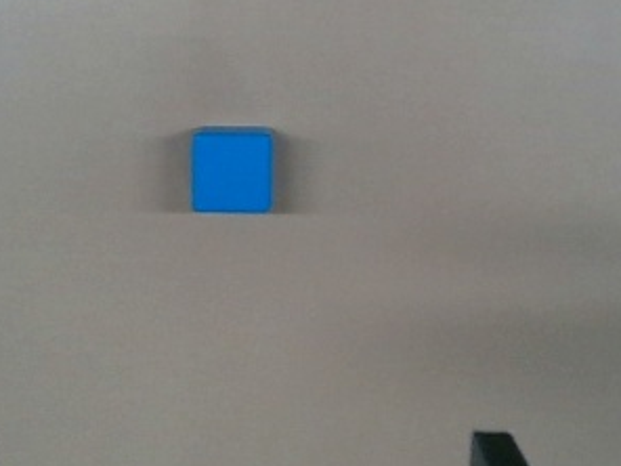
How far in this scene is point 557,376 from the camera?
0.595 metres

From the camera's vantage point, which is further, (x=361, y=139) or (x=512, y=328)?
(x=512, y=328)

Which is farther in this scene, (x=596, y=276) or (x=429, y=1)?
(x=596, y=276)

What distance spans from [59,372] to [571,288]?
1.199 feet

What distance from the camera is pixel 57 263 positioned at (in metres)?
0.562

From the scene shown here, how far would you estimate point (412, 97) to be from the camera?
54.3 centimetres

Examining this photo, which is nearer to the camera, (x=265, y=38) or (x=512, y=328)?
(x=265, y=38)

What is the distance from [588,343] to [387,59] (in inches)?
9.78

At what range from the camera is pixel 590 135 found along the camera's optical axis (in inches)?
21.81

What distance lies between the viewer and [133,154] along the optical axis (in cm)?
54.5

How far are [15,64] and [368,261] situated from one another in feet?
0.896

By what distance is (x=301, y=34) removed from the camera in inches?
20.86

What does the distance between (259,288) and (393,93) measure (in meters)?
0.163

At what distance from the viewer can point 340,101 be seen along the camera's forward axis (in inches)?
21.33

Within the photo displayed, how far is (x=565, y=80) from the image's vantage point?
0.544m

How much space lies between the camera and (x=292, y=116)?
1.781 feet

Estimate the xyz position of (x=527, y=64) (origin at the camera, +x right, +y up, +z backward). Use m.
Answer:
(0.146, 0.114, -0.540)

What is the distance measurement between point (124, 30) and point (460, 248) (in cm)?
27.2

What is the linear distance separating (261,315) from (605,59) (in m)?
0.293

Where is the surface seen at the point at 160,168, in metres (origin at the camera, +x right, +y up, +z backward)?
(-0.102, 0.044, -0.548)

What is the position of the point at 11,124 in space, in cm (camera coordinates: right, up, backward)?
(-20.1, 7.3, -53.7)
